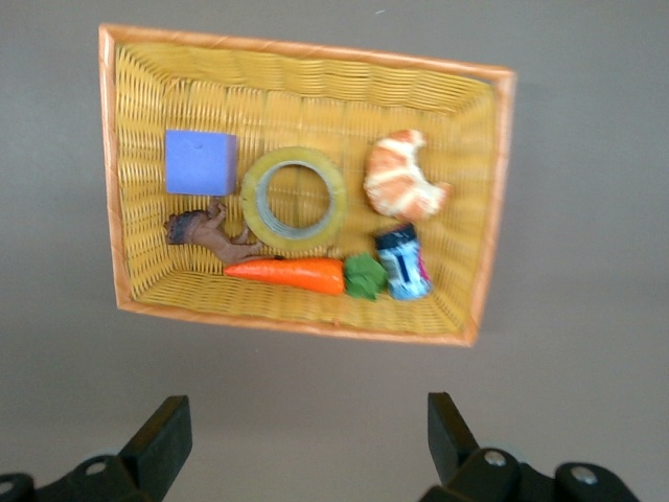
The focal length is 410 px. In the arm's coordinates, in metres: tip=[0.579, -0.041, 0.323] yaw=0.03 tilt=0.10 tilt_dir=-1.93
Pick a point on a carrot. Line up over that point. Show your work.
Carrot: at (315, 274)
Spot straight below the gripper: (335, 246)
Error right in the image ≈ -0.022 m
Error up in the image ≈ -0.024 m
Image right, in the arm's axes = (cos(yaw), sin(yaw)) = (cos(0.03), sin(0.03)) = (1.000, 0.030)
Image up, in the arm's axes = (-sin(yaw), cos(yaw)) = (-0.030, 1.000)
Move = error right · image right + error up · image up = -0.022 · (1.000, 0.030) + (-0.024) · (-0.030, 1.000) = (-0.021, -0.025) m
New position = tip + move = (0.579, -0.041) + (-0.021, -0.025) = (0.558, -0.066) m
Distance to move = √((-0.021)² + (-0.025)²) = 0.033 m
Lined up before the move (within 0.02 m)? 0.033 ≥ 0.02, so no
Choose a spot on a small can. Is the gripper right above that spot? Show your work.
Small can: at (398, 246)
Spot straight below the gripper: (335, 246)
Error right in the image ≈ 0.070 m
Error up in the image ≈ 0.008 m
Image right, in the arm's axes = (cos(yaw), sin(yaw)) = (cos(0.03), sin(0.03)) = (1.000, 0.030)
Image up, in the arm's axes = (-sin(yaw), cos(yaw)) = (-0.030, 1.000)
Move = error right · image right + error up · image up = 0.070 · (1.000, 0.030) + 0.008 · (-0.030, 1.000) = (0.070, 0.010) m
New position = tip + move = (0.579, -0.041) + (0.070, 0.010) = (0.649, -0.031) m
Distance to move = √(0.070² + 0.010²) = 0.071 m
Lined up (within 0.02 m)? 0.071 ≥ 0.02, so no
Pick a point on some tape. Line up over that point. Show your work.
Tape: at (277, 234)
Spot straight below the gripper: (335, 246)
Error right in the image ≈ -0.060 m
Error up in the image ≈ 0.022 m
Image right, in the arm's axes = (cos(yaw), sin(yaw)) = (cos(0.03), sin(0.03)) = (1.000, 0.030)
Image up, in the arm's axes = (-sin(yaw), cos(yaw)) = (-0.030, 1.000)
Move = error right · image right + error up · image up = -0.060 · (1.000, 0.030) + 0.022 · (-0.030, 1.000) = (-0.061, 0.020) m
New position = tip + move = (0.579, -0.041) + (-0.061, 0.020) = (0.518, -0.021) m
Distance to move = √((-0.061)² + 0.020²) = 0.064 m
Lined up before the move (within 0.02 m)? 0.064 ≥ 0.02, so no
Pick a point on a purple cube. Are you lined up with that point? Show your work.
Purple cube: at (201, 159)
Spot straight below the gripper: (335, 246)
Error right in the image ≈ -0.129 m
Error up in the image ≈ 0.102 m
Image right, in the arm's axes = (cos(yaw), sin(yaw)) = (cos(0.03), sin(0.03)) = (1.000, 0.030)
Image up, in the arm's axes = (-sin(yaw), cos(yaw)) = (-0.030, 1.000)
Move = error right · image right + error up · image up = -0.129 · (1.000, 0.030) + 0.102 · (-0.030, 1.000) = (-0.132, 0.098) m
New position = tip + move = (0.579, -0.041) + (-0.132, 0.098) = (0.447, 0.057) m
Distance to move = √((-0.132)² + 0.098²) = 0.164 m
Lined up (within 0.02 m)? 0.164 ≥ 0.02, so no
